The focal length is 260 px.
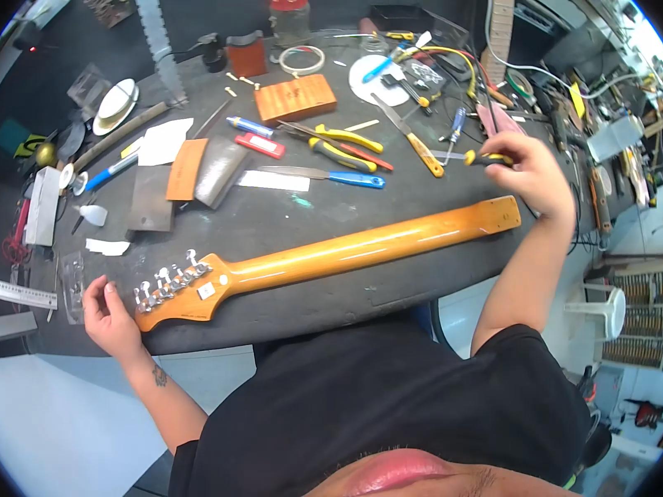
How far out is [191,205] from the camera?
1.134 ft

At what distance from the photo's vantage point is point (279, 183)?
36.4 centimetres

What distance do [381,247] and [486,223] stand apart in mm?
188

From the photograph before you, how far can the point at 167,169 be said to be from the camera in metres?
0.311

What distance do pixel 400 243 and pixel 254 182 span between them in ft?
0.768

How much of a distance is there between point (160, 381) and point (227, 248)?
247 millimetres

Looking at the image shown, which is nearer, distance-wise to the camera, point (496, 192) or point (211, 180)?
point (211, 180)

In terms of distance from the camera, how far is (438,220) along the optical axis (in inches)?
14.17

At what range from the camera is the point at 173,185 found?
0.311 metres

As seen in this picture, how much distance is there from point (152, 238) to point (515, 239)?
62.5 centimetres

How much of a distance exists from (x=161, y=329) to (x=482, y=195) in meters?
0.582

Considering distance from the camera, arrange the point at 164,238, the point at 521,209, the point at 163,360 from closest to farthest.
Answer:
the point at 164,238 < the point at 521,209 < the point at 163,360

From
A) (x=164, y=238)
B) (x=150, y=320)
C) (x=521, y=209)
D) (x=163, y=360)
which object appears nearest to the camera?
(x=150, y=320)

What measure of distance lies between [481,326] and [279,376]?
0.335 meters

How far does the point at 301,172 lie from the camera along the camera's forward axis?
0.362 meters

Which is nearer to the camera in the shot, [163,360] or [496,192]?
[496,192]

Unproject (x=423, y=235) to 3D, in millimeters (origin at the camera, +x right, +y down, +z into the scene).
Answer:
(129, -18, 343)

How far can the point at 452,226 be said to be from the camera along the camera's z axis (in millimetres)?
349

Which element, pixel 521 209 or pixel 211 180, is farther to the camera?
pixel 521 209

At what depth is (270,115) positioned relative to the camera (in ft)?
1.140

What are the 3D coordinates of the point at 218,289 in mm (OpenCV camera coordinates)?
(-150, 55, 311)

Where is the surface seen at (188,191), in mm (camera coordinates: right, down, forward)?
(-204, -82, 315)

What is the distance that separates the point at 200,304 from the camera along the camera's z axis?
30.6cm
